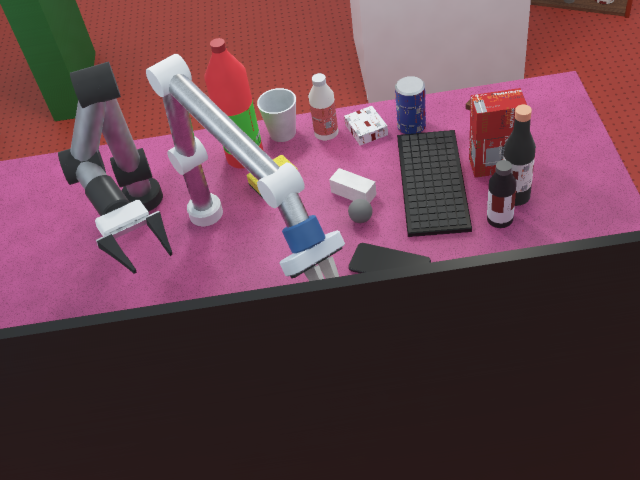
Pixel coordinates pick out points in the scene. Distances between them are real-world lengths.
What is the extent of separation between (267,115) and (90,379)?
763mm

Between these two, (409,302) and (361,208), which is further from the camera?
(361,208)

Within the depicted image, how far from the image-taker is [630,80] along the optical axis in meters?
3.08

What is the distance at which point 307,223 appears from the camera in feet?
4.57

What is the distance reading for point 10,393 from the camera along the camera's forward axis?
4.407 ft

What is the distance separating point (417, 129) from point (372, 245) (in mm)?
349

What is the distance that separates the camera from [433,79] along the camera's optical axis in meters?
3.11

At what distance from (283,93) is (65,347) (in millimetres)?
862

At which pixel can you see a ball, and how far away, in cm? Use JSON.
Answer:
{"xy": [360, 211], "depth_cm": 168.3}

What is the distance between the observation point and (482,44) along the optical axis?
3.01 m

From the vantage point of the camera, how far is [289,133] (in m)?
1.90

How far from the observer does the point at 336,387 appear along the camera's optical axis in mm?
1433

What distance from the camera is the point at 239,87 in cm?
171.5

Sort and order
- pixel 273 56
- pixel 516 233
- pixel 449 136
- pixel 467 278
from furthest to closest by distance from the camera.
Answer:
pixel 273 56
pixel 449 136
pixel 516 233
pixel 467 278

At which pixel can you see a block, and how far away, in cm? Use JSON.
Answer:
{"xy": [352, 186], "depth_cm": 173.8}

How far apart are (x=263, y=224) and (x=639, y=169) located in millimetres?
1592

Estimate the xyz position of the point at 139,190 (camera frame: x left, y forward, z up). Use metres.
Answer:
(0.391, 1.783, 0.107)

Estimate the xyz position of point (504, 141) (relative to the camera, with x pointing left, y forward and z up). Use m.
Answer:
(-0.380, 1.697, 0.203)

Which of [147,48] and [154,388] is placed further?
[147,48]
